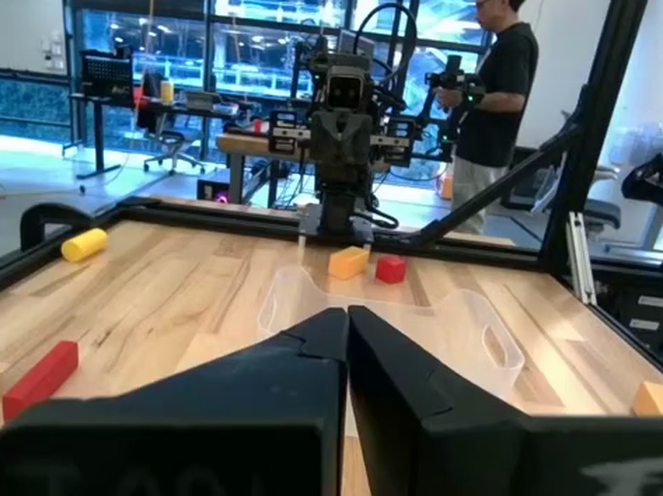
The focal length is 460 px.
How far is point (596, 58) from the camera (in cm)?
65.3
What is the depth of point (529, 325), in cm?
55.8
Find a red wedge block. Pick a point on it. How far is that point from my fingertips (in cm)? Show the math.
Where the fingertips would meet: pixel (343, 327), depth ≈ 11.0 cm
Red wedge block: pixel (39, 383), depth ≈ 33.0 cm
Ahead = object depth − fingertip depth = 33.0 − 11.0 = 22.0 cm
Right of the fingertips ≈ -20.2 cm
Down from the fingertips ≈ 8.0 cm
Total distance = √(ahead² + right² + down²) = √(22.0² + (-20.2)² + 8.0²) = 30.9 cm
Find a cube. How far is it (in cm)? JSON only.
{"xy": [391, 264], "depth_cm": 63.0}
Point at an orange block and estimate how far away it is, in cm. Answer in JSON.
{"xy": [659, 402], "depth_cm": 38.5}
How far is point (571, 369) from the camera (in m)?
0.471
